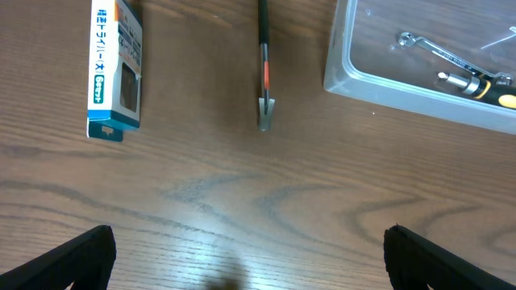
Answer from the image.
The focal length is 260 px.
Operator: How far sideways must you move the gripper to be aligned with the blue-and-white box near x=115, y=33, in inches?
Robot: left: 5 in
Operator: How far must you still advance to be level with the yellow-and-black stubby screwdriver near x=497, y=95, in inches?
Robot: approx. 10 in
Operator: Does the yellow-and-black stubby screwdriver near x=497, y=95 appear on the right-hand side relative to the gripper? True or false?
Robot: true
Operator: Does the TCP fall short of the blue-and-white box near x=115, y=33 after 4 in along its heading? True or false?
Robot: true
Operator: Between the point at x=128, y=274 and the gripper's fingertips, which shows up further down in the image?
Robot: the point at x=128, y=274
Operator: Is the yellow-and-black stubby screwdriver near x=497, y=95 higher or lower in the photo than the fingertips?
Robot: higher
